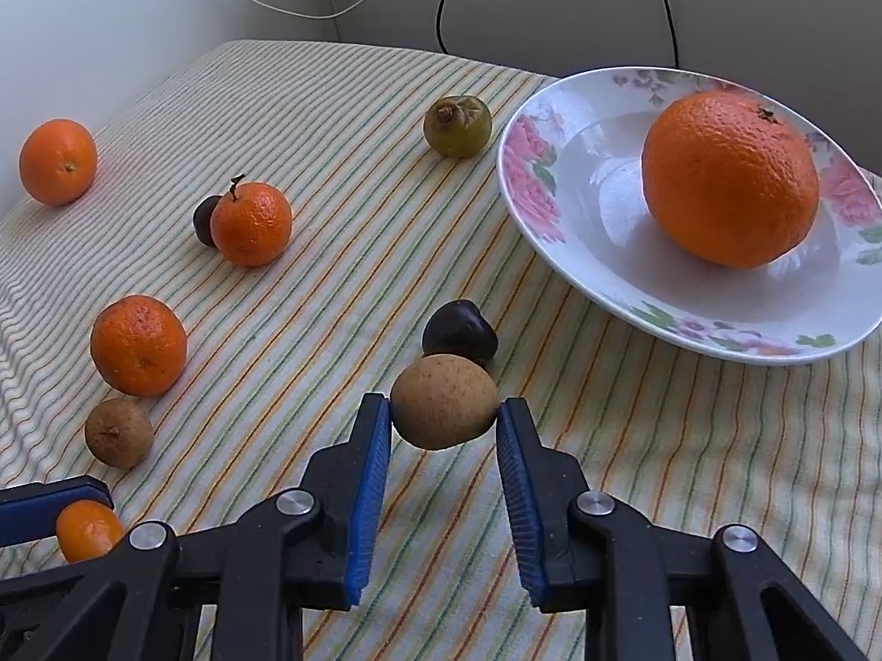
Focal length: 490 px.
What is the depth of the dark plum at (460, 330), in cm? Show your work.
Actual span: about 2.4 cm
Edges: (426, 324), (497, 338)
Span in the image = sqrt((497 - 426)^2 + (338 - 324)^2) = 72 px
Distance from the camera = focal length * actual span / span in the image = 490 * 2.4 / 72 = 16.3 cm
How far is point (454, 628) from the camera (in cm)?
10.8
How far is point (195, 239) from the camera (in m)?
0.23
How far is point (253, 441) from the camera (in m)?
0.15
